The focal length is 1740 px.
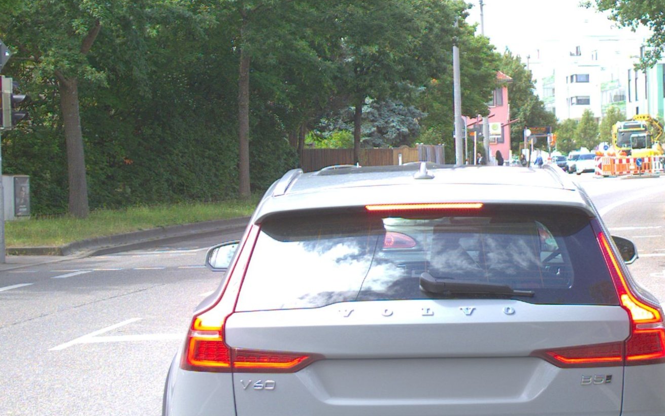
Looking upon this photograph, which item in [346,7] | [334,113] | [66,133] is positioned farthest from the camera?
[334,113]

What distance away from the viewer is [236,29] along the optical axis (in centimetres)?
5159

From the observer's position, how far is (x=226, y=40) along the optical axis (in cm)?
5188

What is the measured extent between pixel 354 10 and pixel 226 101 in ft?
36.5

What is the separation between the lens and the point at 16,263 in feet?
99.8

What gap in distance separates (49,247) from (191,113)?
2147 cm

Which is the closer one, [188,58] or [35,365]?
[35,365]

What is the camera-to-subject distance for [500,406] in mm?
5358

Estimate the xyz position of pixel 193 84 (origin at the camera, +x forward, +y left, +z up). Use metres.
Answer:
(53.73, 4.29, 3.78)

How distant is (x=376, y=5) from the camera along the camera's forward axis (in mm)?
50364

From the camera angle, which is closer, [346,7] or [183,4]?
[183,4]

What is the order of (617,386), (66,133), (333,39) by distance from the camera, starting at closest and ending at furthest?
(617,386)
(66,133)
(333,39)

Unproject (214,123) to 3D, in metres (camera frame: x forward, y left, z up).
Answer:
(55.88, 3.76, 2.68)

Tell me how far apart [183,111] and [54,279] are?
27.5 metres

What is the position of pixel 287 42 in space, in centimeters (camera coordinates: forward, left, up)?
(4708, 122, 444)

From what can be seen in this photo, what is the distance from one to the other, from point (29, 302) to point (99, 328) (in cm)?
445

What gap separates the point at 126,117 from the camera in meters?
51.5

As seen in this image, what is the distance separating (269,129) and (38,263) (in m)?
30.0

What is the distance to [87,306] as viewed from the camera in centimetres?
2059

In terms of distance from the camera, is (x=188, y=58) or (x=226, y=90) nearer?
(x=188, y=58)

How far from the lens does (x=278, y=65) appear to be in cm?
5323

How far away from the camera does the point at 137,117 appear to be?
52.4m

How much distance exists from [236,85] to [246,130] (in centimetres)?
154
